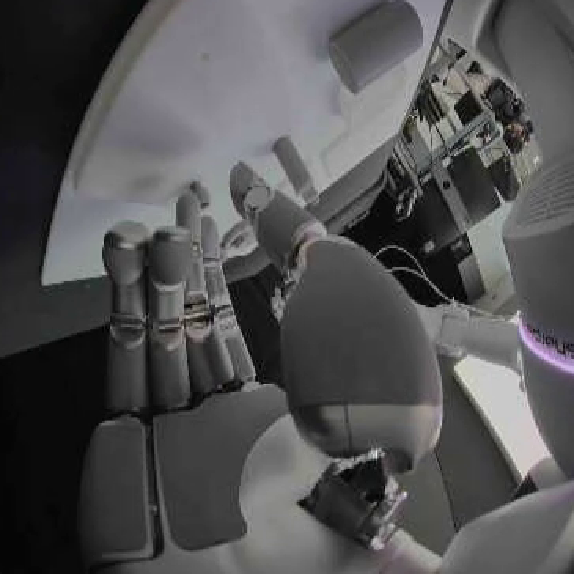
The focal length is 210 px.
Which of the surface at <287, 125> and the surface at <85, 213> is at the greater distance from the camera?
The surface at <287, 125> is more distant.
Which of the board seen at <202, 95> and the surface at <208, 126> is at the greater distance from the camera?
The surface at <208, 126> is more distant.
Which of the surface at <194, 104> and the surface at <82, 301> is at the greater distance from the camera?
The surface at <82, 301> is more distant.
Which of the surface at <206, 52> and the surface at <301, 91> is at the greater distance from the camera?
The surface at <301, 91> is more distant.
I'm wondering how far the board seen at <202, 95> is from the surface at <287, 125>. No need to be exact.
0.09 m or so.
